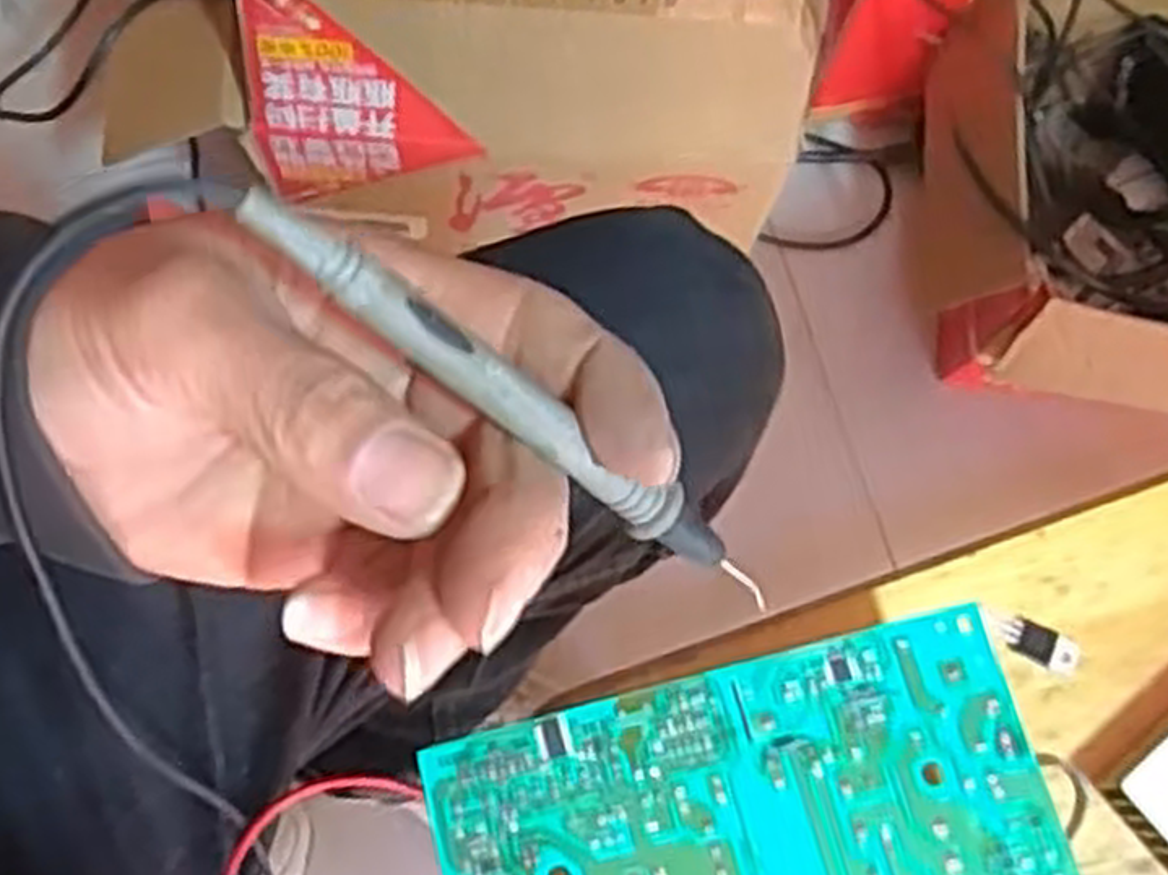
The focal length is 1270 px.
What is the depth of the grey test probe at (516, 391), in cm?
24.2
